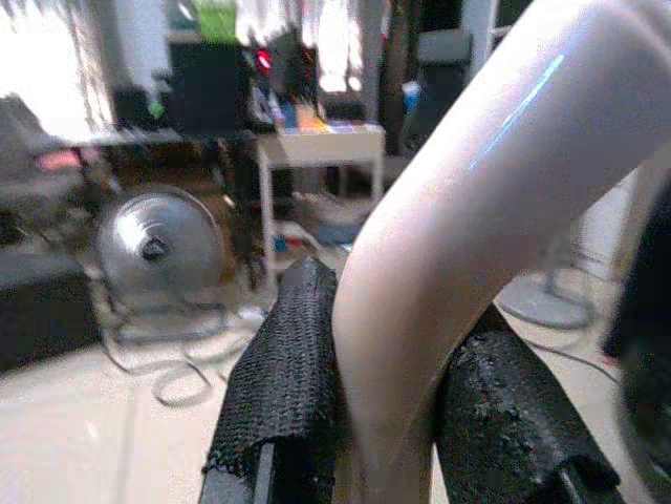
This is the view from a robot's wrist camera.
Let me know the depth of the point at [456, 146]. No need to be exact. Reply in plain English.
The depth of the point at [456, 146] is 6 centimetres.
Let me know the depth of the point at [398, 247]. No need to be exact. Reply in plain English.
The depth of the point at [398, 247] is 6 centimetres.
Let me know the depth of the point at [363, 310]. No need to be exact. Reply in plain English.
The depth of the point at [363, 310] is 6 centimetres.
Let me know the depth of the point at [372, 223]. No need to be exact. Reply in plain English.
The depth of the point at [372, 223] is 7 centimetres.
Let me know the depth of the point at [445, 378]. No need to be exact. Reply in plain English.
The depth of the point at [445, 378] is 7 centimetres.
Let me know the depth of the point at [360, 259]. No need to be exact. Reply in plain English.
The depth of the point at [360, 259] is 7 centimetres.
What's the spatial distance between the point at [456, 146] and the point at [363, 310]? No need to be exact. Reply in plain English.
Measured point to point, the point at [456, 146] and the point at [363, 310] are 3 centimetres apart.
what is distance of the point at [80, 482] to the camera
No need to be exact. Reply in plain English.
Relative to the camera, the point at [80, 482] sits at a depth of 91 centimetres.
